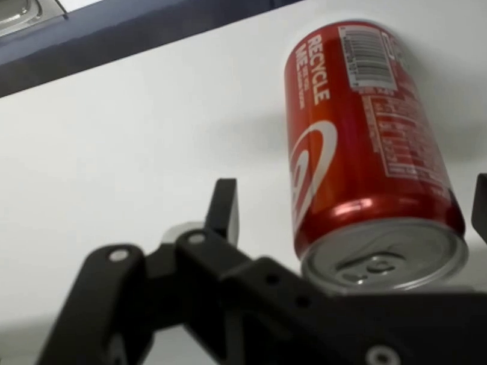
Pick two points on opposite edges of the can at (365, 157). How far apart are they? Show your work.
Real size ≈ 5.2 cm
Opposite edges: (291, 179), (433, 138)
Size in pixels = sqrt((433 - 291)^2 + (179 - 138)^2) = 148 px
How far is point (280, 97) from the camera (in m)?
0.220
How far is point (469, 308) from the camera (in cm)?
8.8
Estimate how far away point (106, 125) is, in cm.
23.4
